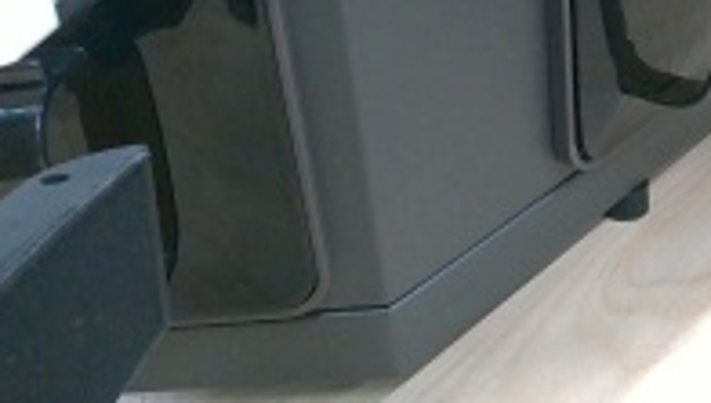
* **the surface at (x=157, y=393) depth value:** 20 centimetres.
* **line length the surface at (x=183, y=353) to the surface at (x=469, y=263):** 6 centimetres.
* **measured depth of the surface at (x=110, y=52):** 14 centimetres.
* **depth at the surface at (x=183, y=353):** 18 centimetres.
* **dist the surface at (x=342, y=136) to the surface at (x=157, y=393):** 9 centimetres.
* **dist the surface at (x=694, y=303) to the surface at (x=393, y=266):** 8 centimetres.
